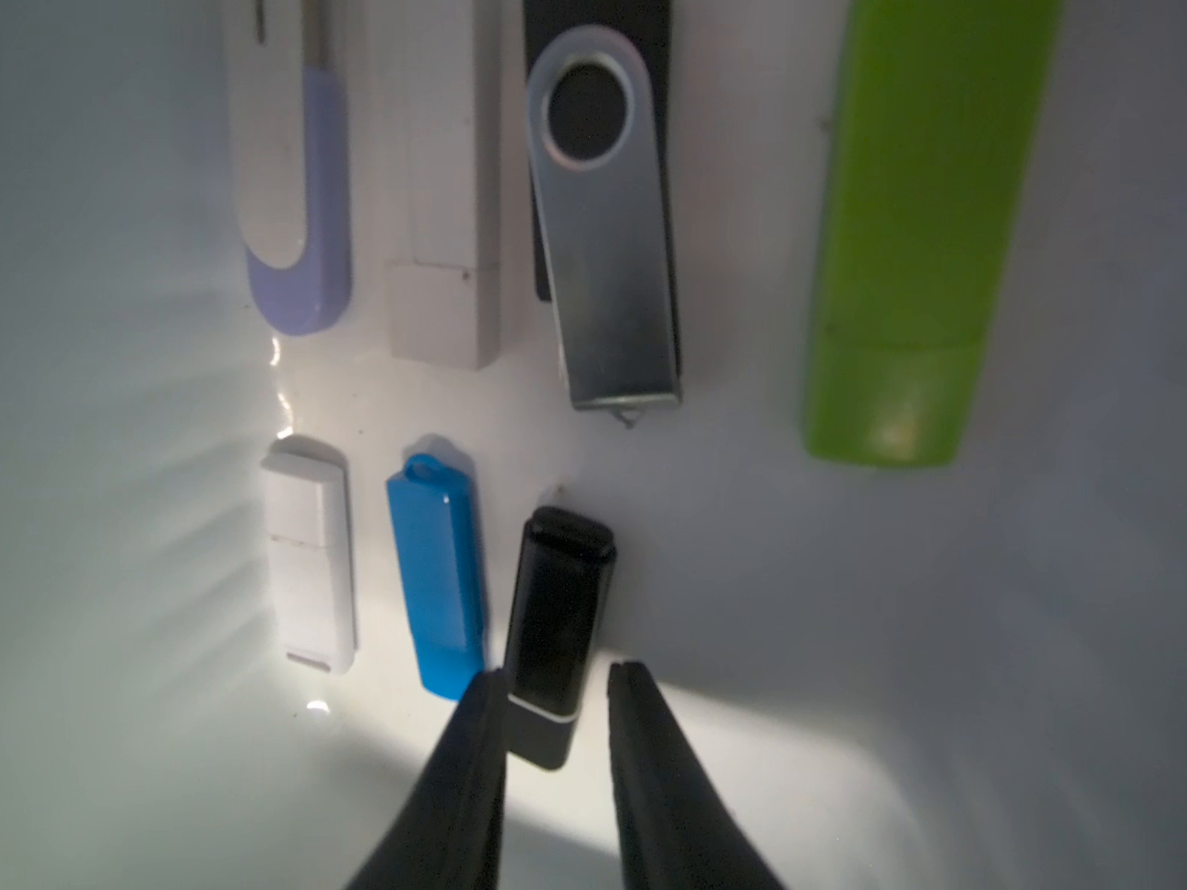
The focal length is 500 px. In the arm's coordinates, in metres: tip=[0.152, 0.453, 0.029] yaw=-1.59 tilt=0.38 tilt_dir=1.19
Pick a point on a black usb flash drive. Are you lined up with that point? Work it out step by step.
Black usb flash drive: at (558, 610)
Going straight down, the gripper lands at: (556, 695)
Error right in the picture ≈ 0.000 m
Error up in the picture ≈ 0.019 m
Picture right, in the arm's axes = (cos(yaw), sin(yaw)) = (cos(-1.59), sin(-1.59)) = (-0.019, -1.000)
Picture up, in the arm's axes = (-sin(yaw), cos(yaw)) = (1.000, -0.019)
Move = error right × picture right + error up × picture up = 0.000 × (-0.019, -1.000) + 0.019 × (1.000, -0.019) = (0.019, 0.000) m
Target = tip + move = (0.152, 0.453) + (0.019, 0.000) = (0.171, 0.453) m
Distance to move = √(0.019² + 0.000²) = 0.019 m
Lined up (within 0.02 m)? 0.019 < 0.02, so yes
